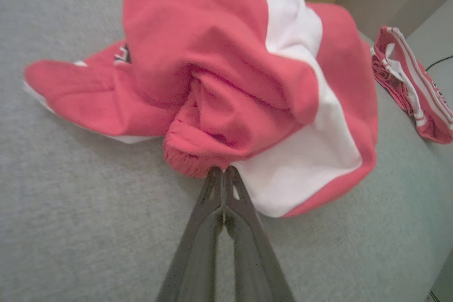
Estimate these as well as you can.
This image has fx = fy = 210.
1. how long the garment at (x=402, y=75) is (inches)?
6.9 inches
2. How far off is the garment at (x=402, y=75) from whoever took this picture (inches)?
11.6 inches
